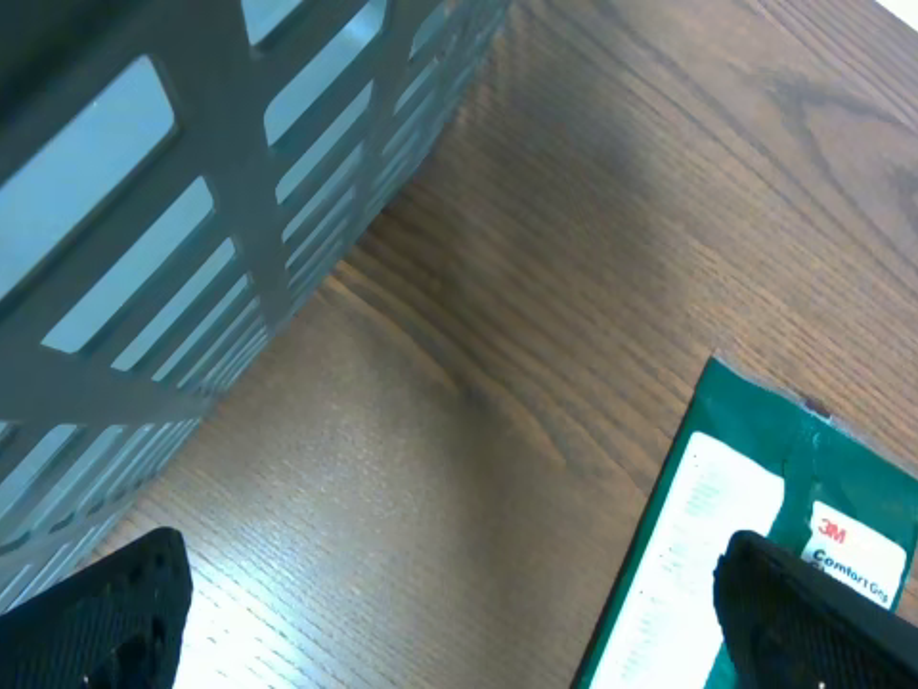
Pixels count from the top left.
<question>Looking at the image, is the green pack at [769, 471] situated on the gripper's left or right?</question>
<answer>That's right.</answer>
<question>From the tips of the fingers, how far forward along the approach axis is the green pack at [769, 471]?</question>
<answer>Looks like 0.176 m.</answer>
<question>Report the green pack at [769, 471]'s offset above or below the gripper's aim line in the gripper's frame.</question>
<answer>The gripper should go 0.117 m down.</answer>
